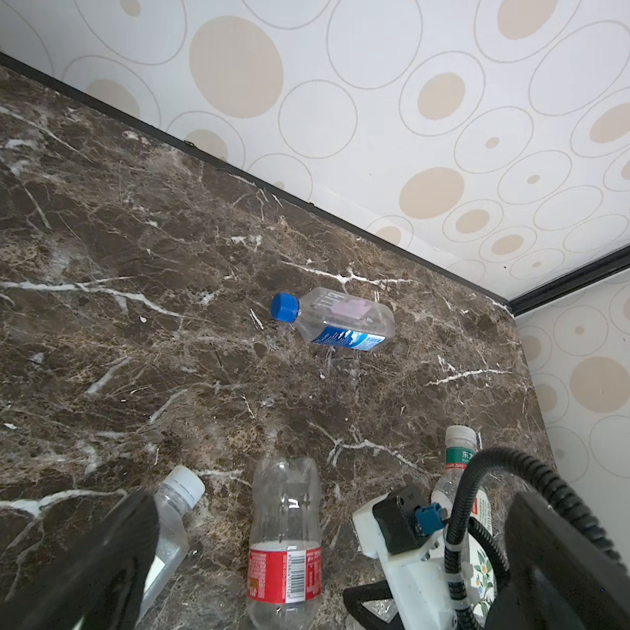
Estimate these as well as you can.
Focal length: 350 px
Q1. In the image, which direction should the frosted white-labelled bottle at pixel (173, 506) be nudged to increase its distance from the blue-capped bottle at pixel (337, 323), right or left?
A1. left

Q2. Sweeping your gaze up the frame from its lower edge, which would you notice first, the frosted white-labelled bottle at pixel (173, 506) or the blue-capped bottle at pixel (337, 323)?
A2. the frosted white-labelled bottle

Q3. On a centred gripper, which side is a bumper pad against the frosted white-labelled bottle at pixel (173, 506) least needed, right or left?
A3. right

